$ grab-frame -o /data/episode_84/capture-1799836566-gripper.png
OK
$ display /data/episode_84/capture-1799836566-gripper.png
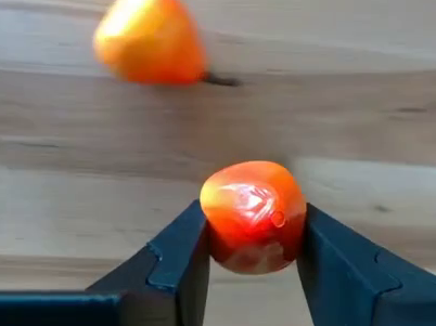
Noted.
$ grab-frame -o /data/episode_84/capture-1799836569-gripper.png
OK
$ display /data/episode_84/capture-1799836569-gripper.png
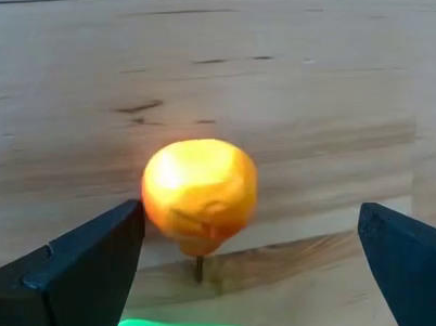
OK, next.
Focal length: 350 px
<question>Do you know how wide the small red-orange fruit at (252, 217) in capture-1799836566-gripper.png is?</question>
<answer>25 millimetres</answer>
